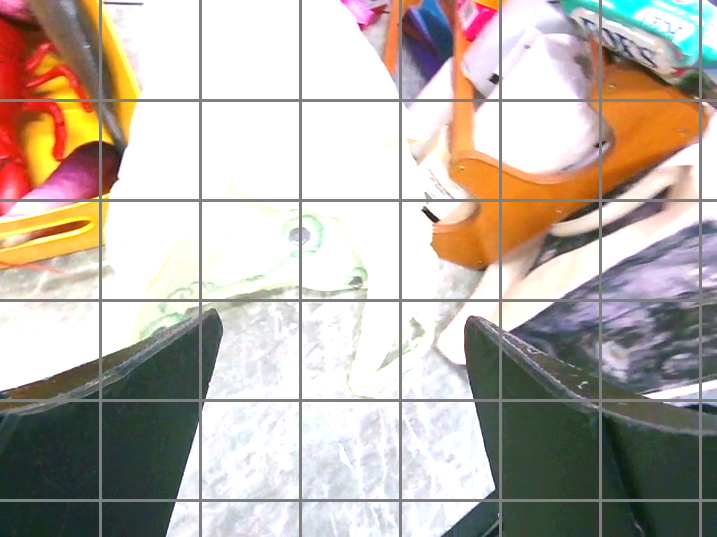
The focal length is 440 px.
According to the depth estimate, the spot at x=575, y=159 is 0.42 m from the camera.
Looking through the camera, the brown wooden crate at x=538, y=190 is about 0.45 m away.
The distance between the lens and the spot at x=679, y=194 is 0.36 m.
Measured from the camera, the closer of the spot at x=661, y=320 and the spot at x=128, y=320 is the spot at x=128, y=320.
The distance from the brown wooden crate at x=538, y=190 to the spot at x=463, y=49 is 0.20 m.
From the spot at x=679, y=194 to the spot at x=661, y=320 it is 0.13 m.
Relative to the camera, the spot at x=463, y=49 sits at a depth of 0.51 m.
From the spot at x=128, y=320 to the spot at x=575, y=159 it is 0.41 m.
